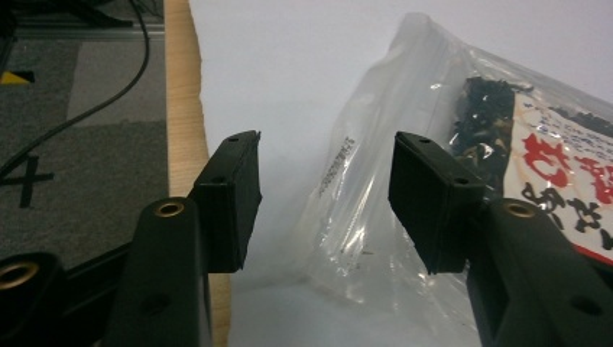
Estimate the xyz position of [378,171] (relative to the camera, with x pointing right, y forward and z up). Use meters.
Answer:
(0.031, 0.135, 0.001)

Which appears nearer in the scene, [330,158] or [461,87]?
[330,158]

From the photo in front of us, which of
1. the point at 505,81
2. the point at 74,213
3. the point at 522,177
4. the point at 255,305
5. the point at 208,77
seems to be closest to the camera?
the point at 255,305

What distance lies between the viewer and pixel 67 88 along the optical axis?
3.367ft

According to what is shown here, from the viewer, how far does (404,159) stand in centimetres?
9.9

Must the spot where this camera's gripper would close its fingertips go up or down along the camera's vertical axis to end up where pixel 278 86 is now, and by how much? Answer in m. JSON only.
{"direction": "up", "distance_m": 0.041}

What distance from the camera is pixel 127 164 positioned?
955 millimetres

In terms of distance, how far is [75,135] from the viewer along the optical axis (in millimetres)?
973

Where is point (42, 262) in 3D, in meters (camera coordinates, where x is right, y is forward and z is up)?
(-0.053, 0.062, -0.018)

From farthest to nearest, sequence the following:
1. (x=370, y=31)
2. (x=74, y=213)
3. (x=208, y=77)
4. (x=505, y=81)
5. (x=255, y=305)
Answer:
1. (x=74, y=213)
2. (x=370, y=31)
3. (x=505, y=81)
4. (x=208, y=77)
5. (x=255, y=305)

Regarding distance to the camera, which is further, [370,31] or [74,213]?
[74,213]

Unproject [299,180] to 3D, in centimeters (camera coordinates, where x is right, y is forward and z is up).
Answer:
(-0.3, 13.7, -0.3)

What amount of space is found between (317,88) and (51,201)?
1.01 metres

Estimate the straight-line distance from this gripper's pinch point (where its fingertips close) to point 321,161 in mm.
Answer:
36

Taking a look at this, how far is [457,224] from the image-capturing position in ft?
0.26

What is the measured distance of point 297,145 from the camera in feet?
0.48

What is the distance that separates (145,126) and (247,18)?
0.98m

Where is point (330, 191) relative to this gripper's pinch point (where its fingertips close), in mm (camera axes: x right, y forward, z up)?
(6, 28, -12)

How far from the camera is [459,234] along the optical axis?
3.20 inches

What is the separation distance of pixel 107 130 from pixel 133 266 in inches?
44.48

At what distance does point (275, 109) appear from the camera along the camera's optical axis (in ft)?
0.51

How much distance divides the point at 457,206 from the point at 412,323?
5.6 centimetres

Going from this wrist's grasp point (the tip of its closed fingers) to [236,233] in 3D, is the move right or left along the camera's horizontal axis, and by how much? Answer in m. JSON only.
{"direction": "left", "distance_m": 0.023}

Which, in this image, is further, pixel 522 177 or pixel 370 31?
pixel 370 31

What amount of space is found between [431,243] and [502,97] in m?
0.13

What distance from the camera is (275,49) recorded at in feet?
0.59

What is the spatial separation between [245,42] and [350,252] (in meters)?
0.13
